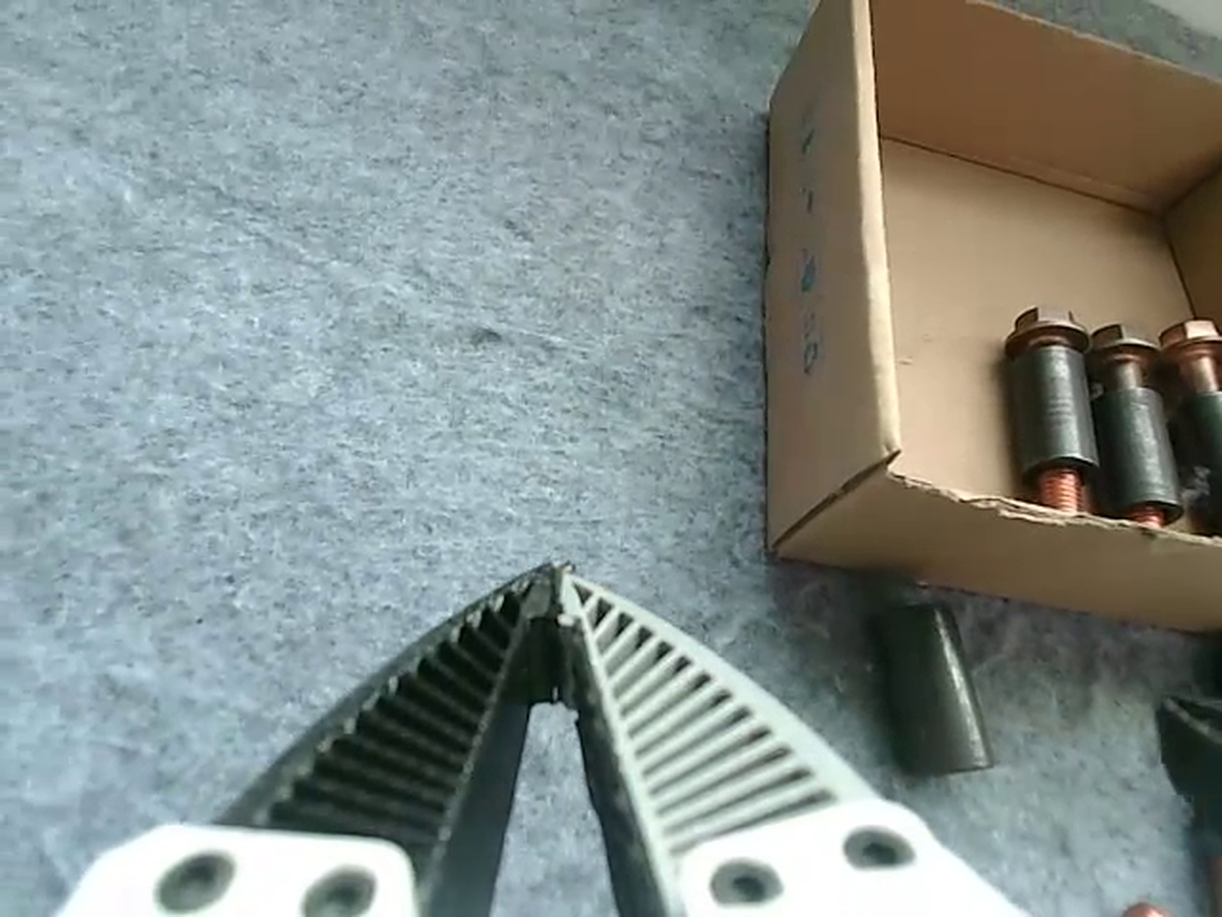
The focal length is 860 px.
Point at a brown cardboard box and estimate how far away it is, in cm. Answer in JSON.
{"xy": [978, 161], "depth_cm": 28.0}
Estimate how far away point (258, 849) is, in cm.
7.4
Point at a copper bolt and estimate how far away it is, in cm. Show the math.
Location: (1190, 342)
Endpoints: (1190, 321), (1190, 390)
Span in pixels = 390 - 321 = 69 px
Physical span ≈ 2.0 cm
Distance from the camera = focal length * physical span / span in pixels = 860 * 2.0 / 69 = 24.9 cm
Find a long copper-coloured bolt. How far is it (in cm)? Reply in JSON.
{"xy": [1045, 371], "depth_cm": 22.7}
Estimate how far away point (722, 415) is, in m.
0.216
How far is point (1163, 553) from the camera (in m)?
0.173
